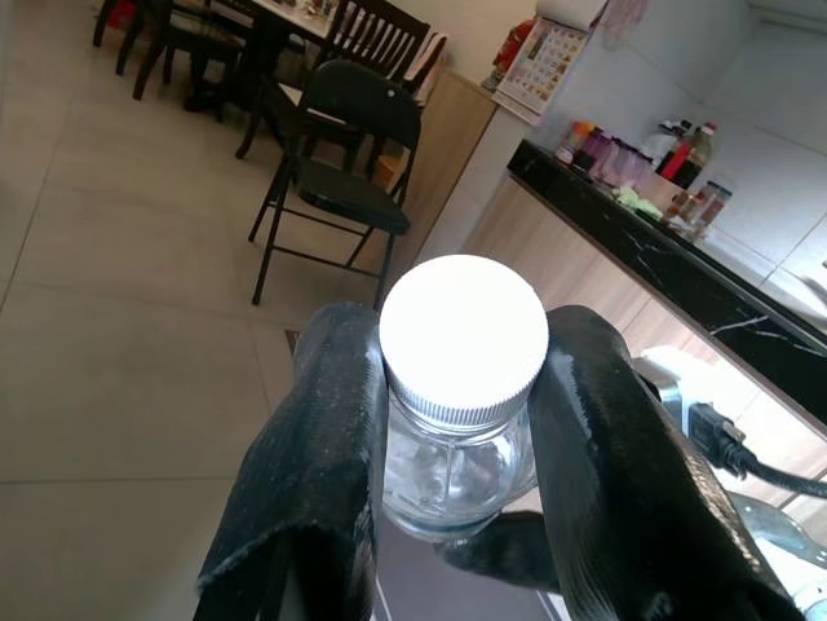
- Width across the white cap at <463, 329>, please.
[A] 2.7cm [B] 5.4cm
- A
